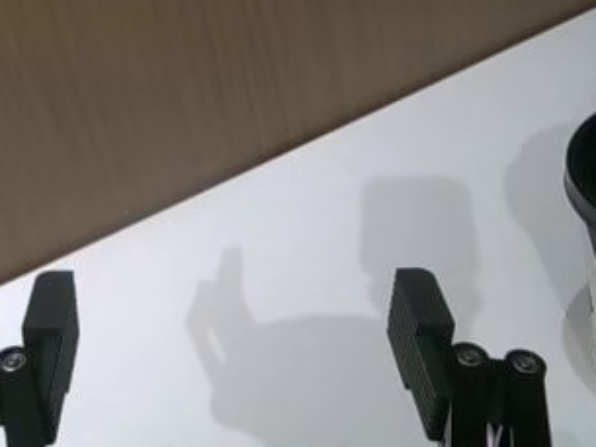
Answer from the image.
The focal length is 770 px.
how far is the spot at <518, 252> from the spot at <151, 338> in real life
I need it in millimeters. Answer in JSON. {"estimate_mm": 164}
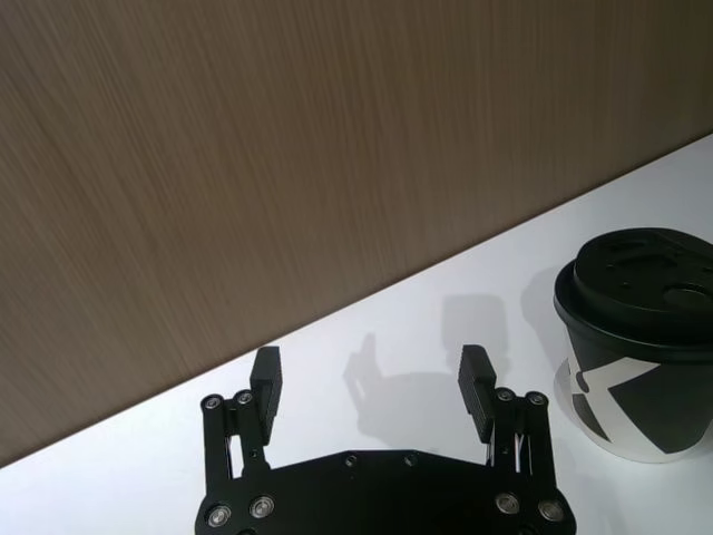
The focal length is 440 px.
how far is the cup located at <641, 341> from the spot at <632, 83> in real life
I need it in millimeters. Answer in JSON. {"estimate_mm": 439}
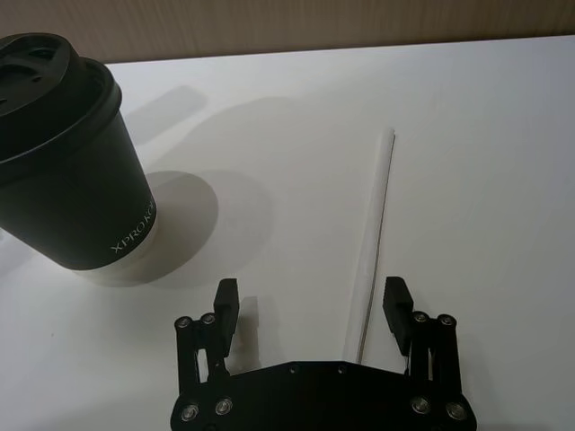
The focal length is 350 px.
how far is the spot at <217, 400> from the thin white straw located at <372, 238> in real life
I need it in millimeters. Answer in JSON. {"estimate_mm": 129}
